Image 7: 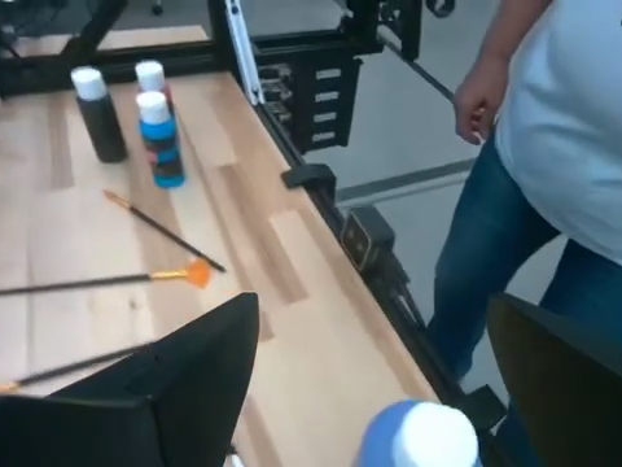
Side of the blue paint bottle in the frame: left.
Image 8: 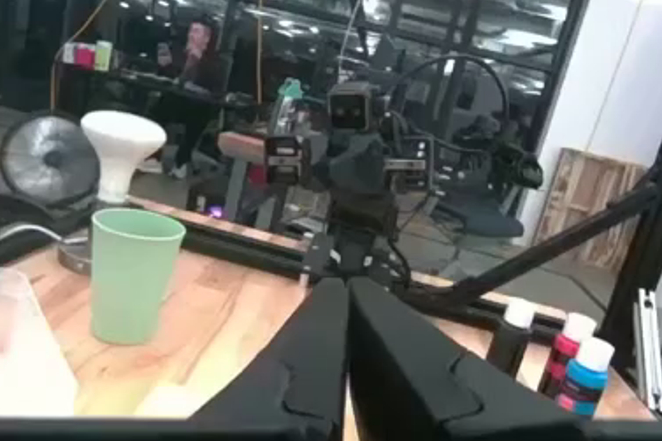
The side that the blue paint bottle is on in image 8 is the right.
